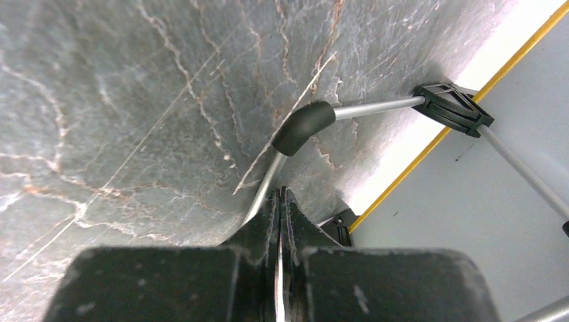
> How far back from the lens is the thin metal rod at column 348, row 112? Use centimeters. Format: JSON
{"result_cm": 12.7}
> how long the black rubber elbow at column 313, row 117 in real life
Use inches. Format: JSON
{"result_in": 1.1}
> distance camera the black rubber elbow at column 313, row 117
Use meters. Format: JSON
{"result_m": 0.109}
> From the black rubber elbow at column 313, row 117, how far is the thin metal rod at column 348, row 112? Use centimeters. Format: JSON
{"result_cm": 2.6}
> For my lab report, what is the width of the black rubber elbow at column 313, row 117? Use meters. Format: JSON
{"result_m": 0.011}
